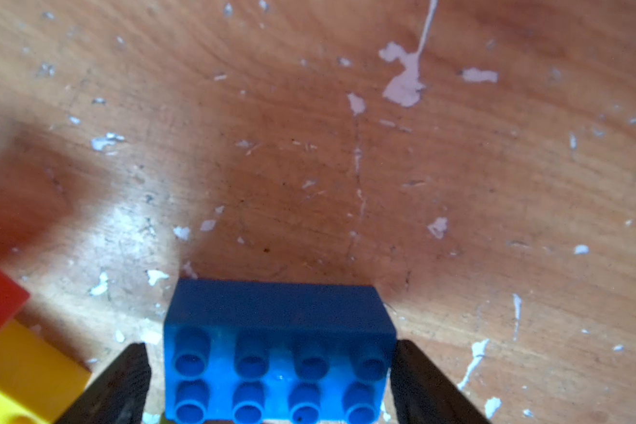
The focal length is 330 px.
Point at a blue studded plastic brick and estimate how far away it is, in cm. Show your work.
Pixel: (273, 352)
Endpoints: (165, 353), (391, 356)
Apparent size = sqrt((391 - 165)^2 + (356 - 353)^2) = 226 px
Actual size ≈ 6.2 cm
Depth = focal length * actual size / apparent size = 330 * 6.2 / 226 = 9.1 cm
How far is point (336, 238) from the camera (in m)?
0.102
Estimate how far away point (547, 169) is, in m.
0.099
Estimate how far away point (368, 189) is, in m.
0.098
